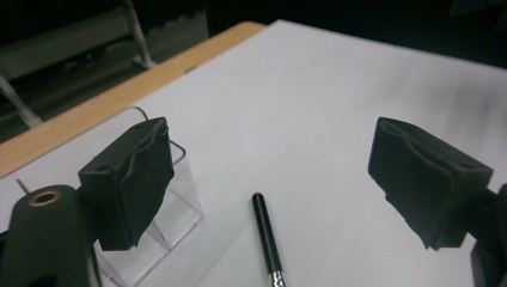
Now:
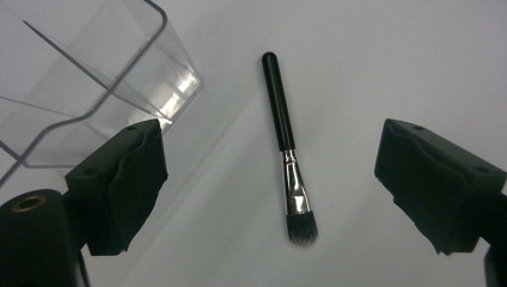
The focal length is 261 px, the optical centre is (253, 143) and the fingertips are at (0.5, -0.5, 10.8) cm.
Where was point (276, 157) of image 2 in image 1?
[265, 281]
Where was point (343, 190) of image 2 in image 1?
out of view
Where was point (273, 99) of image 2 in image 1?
[261, 227]
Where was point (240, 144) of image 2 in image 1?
[231, 270]
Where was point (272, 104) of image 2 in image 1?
[260, 231]
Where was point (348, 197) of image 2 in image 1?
out of view
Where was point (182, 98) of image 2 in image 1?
[184, 229]
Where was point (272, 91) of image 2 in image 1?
[260, 220]
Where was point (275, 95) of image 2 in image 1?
[263, 223]
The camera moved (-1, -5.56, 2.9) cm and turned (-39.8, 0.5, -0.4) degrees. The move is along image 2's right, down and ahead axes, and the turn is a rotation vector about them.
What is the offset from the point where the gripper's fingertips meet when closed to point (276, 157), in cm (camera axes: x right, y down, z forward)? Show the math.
In image 1: (265, 281)
Lens distortion: small
With the camera's turn undone = (265, 281) rotated by (39.8, -0.5, 0.4) degrees = (261, 88)
Parallax in y = 88 - 157 = -69 px
Pixels from centre = 88 - 143 = -55 px
Depth = (focal length * move down - pixels from centre * move ahead) / parallax = (261 * (-5.56) - (-55) * 2.9) / (-69) = (-1451.16 - (-159.5)) / (-69) = -1291.66 / (-69) = 18.7 cm
Right of the camera = (x - centre x) * depth / focal length = (276 - 253) * 18.7 / 261 = 1.6 cm
Down from the camera = (y - centre y) * depth / focal length = (157 - 143) * 18.7 / 261 = 1.0 cm
From the fingertips = (right, down, depth) - fingertips = (1.6, 1.0, 18.7) - (0.5, -0.5, 10.8) = (1.1, 1.5, 7.9) cm
Between the fingers? no
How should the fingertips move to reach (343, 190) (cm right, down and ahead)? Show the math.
In image 1: out of view, so can't triangulate
Depth by eye: about 19.3 cm
Right of the camera = (x - centre x) * depth / focal length = (343 - 253) * 19.3 / 261 = 6.7 cm
Down from the camera = (y - centre y) * depth / focal length = (190 - 143) * 19.3 / 261 = 3.5 cm
From the fingertips = (right, down, depth) - fingertips = (6.7, 3.5, 19.3) - (0.5, -0.5, 10.8) = (6.2, 4.0, 8.5) cm
Between the fingers? no
